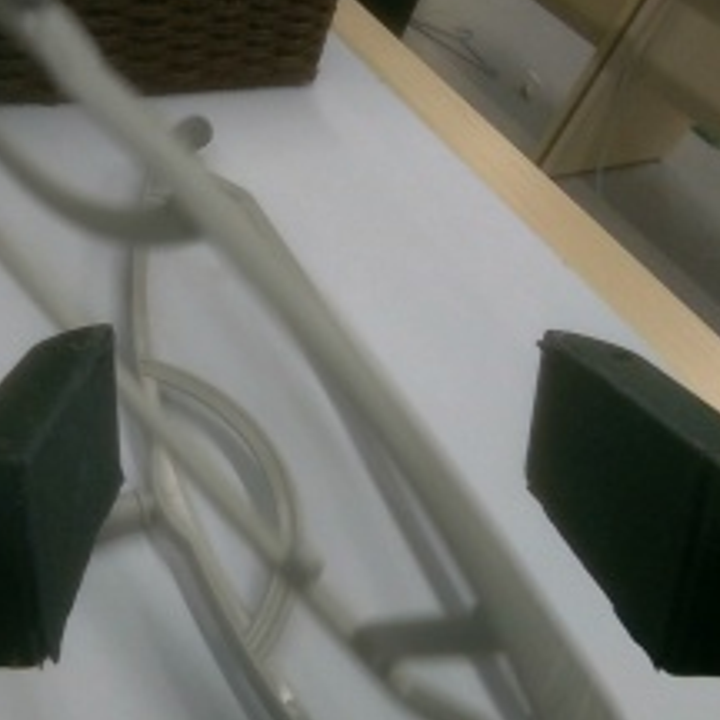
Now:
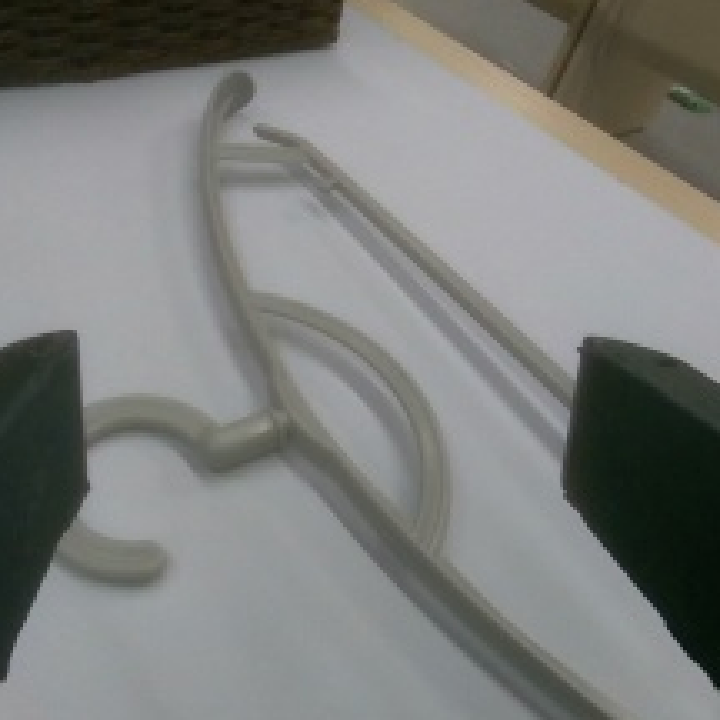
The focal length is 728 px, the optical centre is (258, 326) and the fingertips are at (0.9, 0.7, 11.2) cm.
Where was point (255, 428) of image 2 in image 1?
[127, 503]
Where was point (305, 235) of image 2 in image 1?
[222, 301]
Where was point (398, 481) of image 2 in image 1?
[249, 572]
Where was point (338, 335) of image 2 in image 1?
[223, 412]
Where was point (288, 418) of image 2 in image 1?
[153, 500]
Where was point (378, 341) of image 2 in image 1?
[260, 423]
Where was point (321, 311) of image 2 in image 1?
[212, 386]
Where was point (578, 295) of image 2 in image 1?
[485, 386]
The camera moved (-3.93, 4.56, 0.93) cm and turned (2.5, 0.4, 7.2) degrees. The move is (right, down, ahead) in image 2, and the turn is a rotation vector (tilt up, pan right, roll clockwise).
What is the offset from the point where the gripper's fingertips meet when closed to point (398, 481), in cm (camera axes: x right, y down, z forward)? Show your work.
Same point in image 1: (249, 572)
Lens distortion: small
Without the rotation = (249, 572) rotated by (-2.5, -0.4, -7.2) degrees = (277, 607)
Disparity in y = 607 - 481 = 126 px
Pixels from centre = 607 - 326 = 281 px
Depth = (focal length * move down - pixels from centre * move ahead) / disparity = (728 * 4.56 - 281 * 0.93) / 126 = (3319.68 - 261.33) / 126 = 3058.35 / 126 = 24.3 cm
Right of the camera = (x - centre x) * depth / focal length = (398 - 258) * 24.3 / 728 = 4.7 cm
Down from the camera = (y - centre y) * depth / focal length = (481 - 326) * 24.3 / 728 = 5.2 cm
From the fingertips = (right, down, depth) - fingertips = (4.7, 5.2, 24.3) - (0.9, 0.7, 11.2) = (3.8, 4.5, 13.1) cm
Between the fingers? no
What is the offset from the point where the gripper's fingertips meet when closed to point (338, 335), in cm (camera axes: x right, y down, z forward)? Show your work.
Same point in image 1: (223, 412)
Lens distortion: small
Without the rotation = (223, 412) rotated by (-2.5, -0.4, -7.2) degrees = (231, 448)
Disparity in y = 448 - 335 = 113 px
Pixels from centre = 448 - 326 = 122 px
Depth = (focal length * move down - pixels from centre * move ahead) / disparity = (728 * 4.56 - 122 * 0.93) / 113 = (3319.68 - 113.46) / 113 = 3206.22 / 113 = 28.4 cm
Right of the camera = (x - centre x) * depth / focal length = (338 - 258) * 28.4 / 728 = 3.1 cm
Down from the camera = (y - centre y) * depth / focal length = (335 - 326) * 28.4 / 728 = 0.4 cm
From the fingertips = (right, down, depth) - fingertips = (3.1, 0.4, 28.4) - (0.9, 0.7, 11.2) = (2.2, -0.3, 17.2) cm
Between the fingers? no
